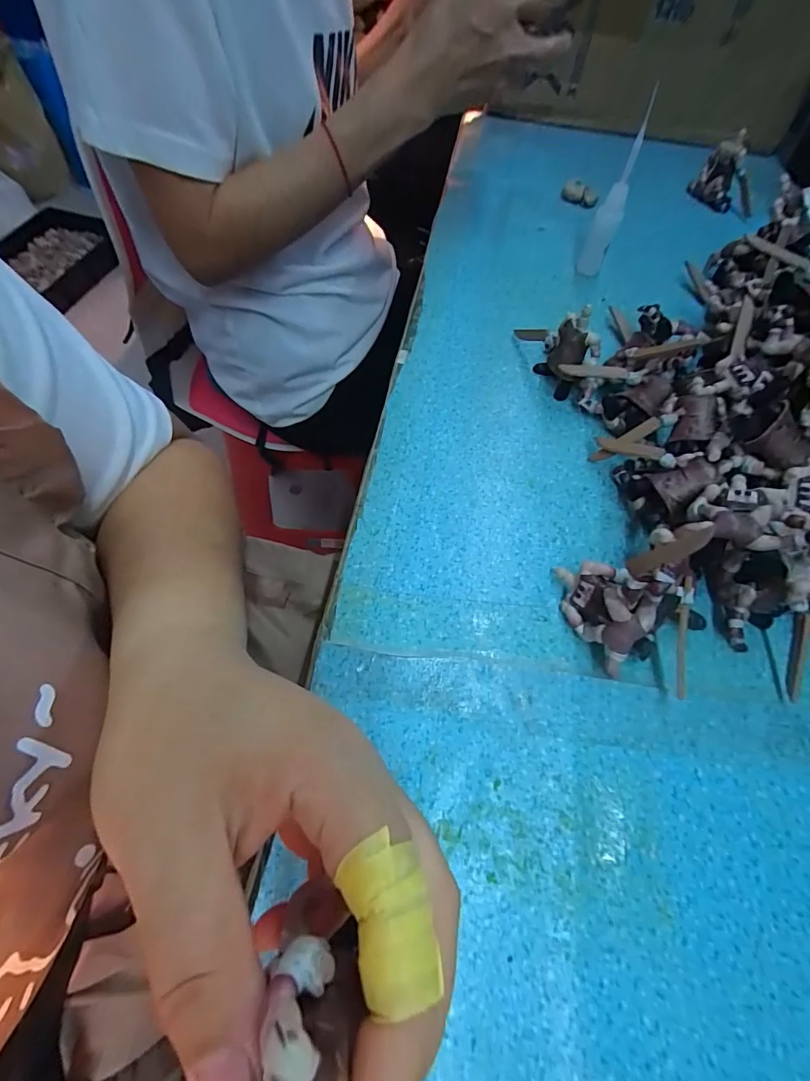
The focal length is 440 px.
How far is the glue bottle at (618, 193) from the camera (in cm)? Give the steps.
Endpoints: (657, 90), (577, 274)
Real size ≈ 16.6 cm
Size in pixels = √((657 − 577)² + (274 − 90)²) = 201 px
Depth = focal length × real size ÷ size in pixels = 440 × 16.6 ÷ 201 = 36.3 cm
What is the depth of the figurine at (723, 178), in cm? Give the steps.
Endpoints: (744, 127), (744, 217)
Real size ≈ 9.2 cm
Size in pixels = 217 − 127 = 90 px
Depth = focal length × real size ÷ size in pixels = 440 × 9.2 ÷ 90 = 45.0 cm
